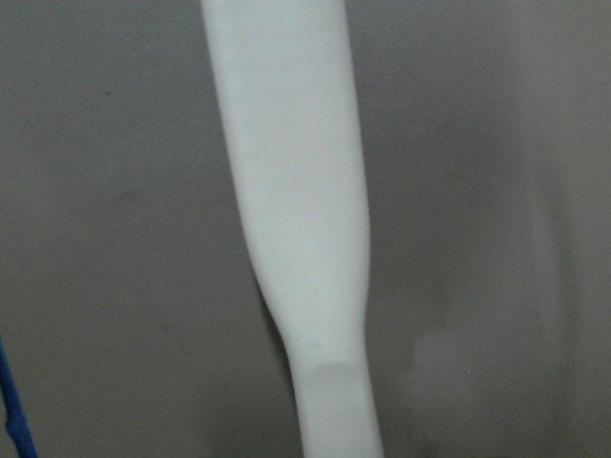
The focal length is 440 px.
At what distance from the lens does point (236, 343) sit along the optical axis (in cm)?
19.7

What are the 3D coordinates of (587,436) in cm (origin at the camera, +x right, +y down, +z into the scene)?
(13.6, 10.2, 21.3)

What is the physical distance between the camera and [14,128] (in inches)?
7.01

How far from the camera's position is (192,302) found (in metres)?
0.19

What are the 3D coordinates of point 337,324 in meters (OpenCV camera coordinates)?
(0.013, 0.041, 0.186)

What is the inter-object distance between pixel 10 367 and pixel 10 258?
1.95 inches

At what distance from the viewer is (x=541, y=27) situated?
0.18 m

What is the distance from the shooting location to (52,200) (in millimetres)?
183

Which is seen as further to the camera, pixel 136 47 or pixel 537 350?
pixel 537 350

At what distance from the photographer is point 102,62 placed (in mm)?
176

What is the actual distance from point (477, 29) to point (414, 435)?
183 mm

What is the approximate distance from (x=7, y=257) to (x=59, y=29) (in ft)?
0.32

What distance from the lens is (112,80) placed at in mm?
178

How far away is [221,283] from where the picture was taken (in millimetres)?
193

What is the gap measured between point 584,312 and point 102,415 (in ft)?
0.74

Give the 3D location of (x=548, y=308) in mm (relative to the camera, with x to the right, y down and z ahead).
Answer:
(111, 37, 203)

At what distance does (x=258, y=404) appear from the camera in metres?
0.20

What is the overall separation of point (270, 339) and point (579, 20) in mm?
190

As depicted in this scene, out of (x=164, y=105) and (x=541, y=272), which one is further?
(x=541, y=272)

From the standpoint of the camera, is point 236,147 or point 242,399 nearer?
point 236,147

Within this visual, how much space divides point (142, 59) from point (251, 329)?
0.400 ft
